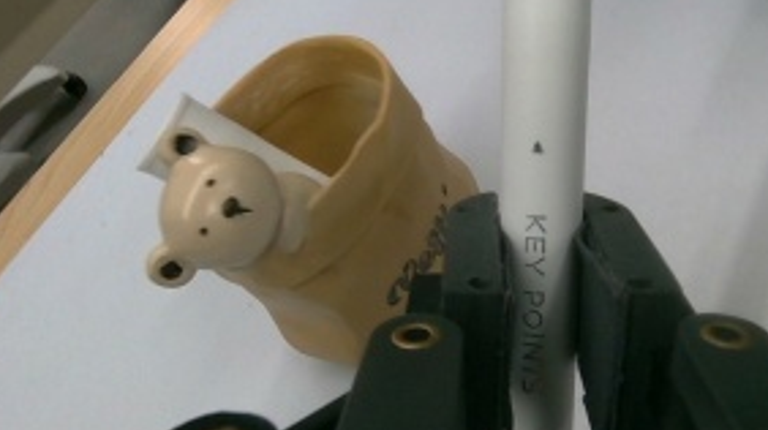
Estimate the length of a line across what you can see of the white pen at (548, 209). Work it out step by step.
True size ≈ 1.2 cm
Opposite edges: (499, 208), (581, 210)
Apparent size = √((581 − 499)² + (210 − 208)²) = 82 px
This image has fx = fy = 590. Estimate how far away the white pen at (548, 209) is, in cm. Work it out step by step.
Depth = focal length × true size ÷ apparent size = 590 × 1.2 ÷ 82 = 8.6 cm
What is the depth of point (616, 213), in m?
0.094
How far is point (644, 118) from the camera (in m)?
0.218
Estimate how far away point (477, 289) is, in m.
0.076
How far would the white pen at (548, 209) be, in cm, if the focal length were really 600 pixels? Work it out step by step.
Depth = focal length × true size ÷ apparent size = 600 × 1.2 ÷ 82 = 8.8 cm
